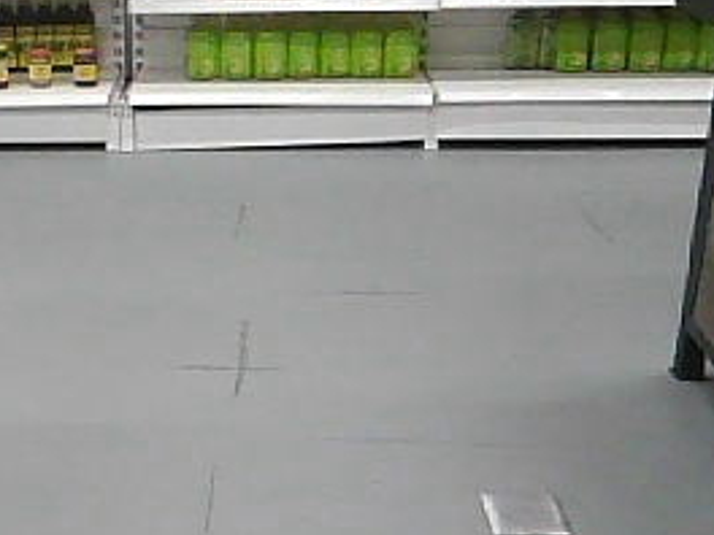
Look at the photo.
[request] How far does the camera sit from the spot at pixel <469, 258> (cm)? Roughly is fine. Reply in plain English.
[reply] In camera coordinates, the spot at pixel <469, 258> has a depth of 312 cm.
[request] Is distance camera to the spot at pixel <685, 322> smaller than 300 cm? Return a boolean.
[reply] true
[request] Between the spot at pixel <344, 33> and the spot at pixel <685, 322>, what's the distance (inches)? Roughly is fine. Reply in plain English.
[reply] The distance of the spot at pixel <344, 33> from the spot at pixel <685, 322> is about 75 in.
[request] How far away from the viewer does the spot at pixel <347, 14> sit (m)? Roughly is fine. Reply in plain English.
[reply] Measured from the camera, the spot at pixel <347, 14> is 4.14 m away.
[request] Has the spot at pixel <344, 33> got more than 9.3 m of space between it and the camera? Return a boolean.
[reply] false
